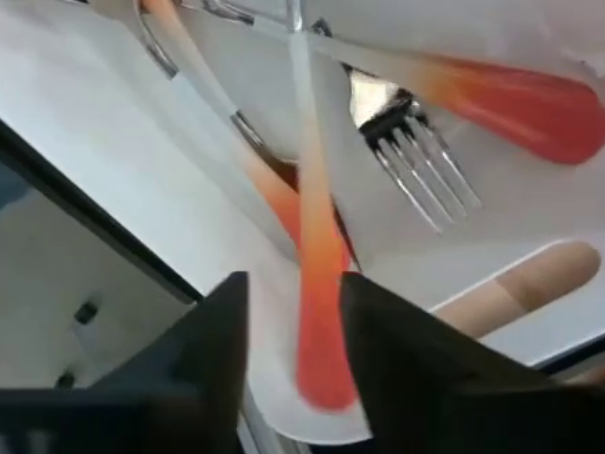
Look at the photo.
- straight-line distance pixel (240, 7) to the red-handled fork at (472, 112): 3.3 inches
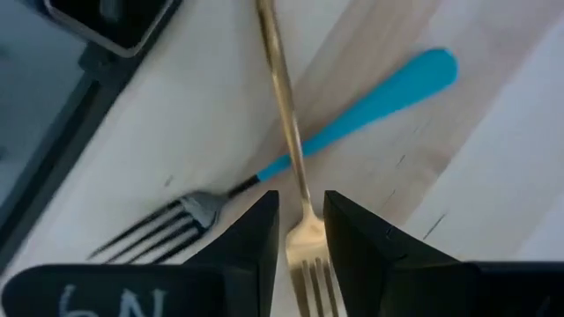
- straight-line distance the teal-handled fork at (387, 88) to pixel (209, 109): 3.1 inches
